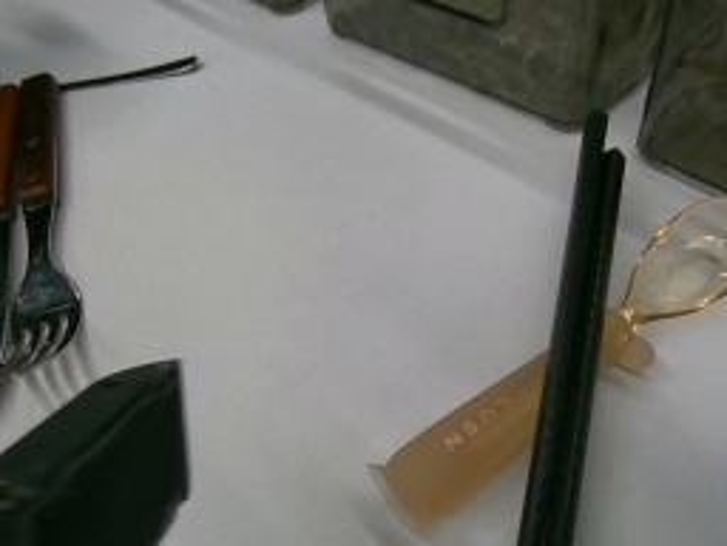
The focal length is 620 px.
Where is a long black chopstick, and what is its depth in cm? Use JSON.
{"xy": [563, 433], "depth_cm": 14.3}
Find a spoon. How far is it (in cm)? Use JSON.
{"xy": [705, 248], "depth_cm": 18.2}
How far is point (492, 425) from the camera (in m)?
0.147
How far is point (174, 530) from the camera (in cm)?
15.6
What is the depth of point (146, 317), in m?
0.203
